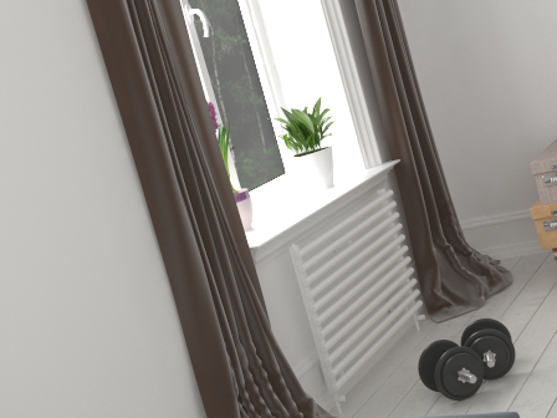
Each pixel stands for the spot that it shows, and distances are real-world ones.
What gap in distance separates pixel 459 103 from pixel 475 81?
136 millimetres

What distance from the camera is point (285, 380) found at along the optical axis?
347cm

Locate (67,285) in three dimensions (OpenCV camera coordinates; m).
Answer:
(-0.53, 0.19, 2.85)

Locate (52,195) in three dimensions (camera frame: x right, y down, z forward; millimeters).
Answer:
(-573, -34, 2855)

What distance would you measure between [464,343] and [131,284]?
52.2 inches

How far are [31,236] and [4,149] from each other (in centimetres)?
22

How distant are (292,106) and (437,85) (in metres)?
0.91

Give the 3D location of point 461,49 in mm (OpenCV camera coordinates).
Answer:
(868, -756, 5154)

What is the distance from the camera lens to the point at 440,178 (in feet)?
15.9

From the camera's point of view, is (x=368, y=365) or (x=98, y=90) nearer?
(x=98, y=90)

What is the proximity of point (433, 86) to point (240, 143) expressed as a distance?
50.5 inches

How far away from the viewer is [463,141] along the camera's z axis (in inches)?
207

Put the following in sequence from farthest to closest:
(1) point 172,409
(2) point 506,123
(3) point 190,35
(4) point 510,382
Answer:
(2) point 506,123 → (3) point 190,35 → (4) point 510,382 → (1) point 172,409

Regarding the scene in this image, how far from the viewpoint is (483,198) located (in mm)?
5299

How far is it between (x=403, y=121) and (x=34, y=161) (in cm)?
217

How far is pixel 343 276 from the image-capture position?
4.20m

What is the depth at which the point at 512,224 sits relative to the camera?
17.2 feet

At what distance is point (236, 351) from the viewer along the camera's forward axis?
3.33 m

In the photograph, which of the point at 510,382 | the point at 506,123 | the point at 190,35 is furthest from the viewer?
the point at 506,123

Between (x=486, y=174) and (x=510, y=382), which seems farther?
(x=486, y=174)

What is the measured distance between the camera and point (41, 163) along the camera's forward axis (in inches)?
112

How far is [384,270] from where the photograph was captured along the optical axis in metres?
4.53

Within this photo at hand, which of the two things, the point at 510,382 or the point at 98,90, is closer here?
the point at 98,90
